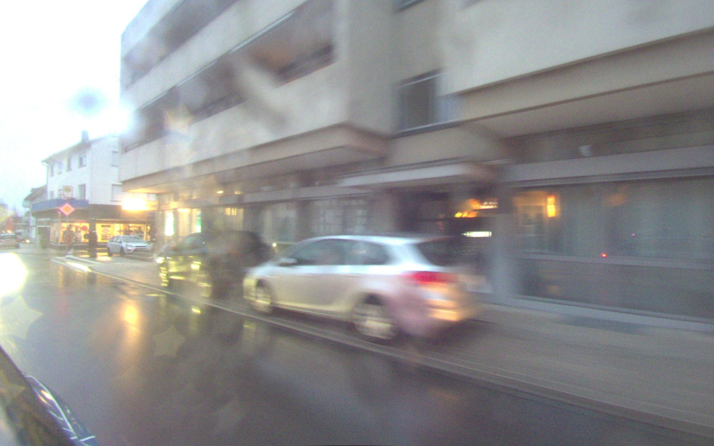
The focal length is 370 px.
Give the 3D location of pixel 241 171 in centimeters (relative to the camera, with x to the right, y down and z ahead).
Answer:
(-338, -150, 1137)

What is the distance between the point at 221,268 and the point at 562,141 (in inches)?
285

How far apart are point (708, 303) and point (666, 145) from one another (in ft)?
7.41

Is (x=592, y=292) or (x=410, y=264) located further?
(x=592, y=292)

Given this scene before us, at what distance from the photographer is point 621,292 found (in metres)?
5.88

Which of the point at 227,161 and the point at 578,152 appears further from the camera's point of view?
the point at 227,161

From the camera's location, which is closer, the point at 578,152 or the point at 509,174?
the point at 578,152

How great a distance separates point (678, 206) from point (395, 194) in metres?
5.14

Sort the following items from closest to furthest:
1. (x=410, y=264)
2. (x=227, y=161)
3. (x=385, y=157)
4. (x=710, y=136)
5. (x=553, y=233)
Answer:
(x=410, y=264) < (x=710, y=136) < (x=553, y=233) < (x=385, y=157) < (x=227, y=161)

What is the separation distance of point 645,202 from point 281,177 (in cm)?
988

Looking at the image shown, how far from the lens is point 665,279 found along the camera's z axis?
18.4 feet

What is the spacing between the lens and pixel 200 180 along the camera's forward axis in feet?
44.3

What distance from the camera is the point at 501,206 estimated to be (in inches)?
282

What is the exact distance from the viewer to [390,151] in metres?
9.00

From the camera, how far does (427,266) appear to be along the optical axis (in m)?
4.75

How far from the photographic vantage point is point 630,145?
5.98 meters

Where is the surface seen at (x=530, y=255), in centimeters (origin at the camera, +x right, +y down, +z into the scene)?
(328, 61, 682)

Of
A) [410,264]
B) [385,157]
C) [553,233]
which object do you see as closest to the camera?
[410,264]

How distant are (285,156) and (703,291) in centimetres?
816

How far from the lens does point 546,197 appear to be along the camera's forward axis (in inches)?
262

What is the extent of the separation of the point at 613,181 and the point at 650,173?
52cm

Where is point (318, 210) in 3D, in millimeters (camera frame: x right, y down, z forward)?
(-1006, -343, 11354)

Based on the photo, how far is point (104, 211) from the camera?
116 feet
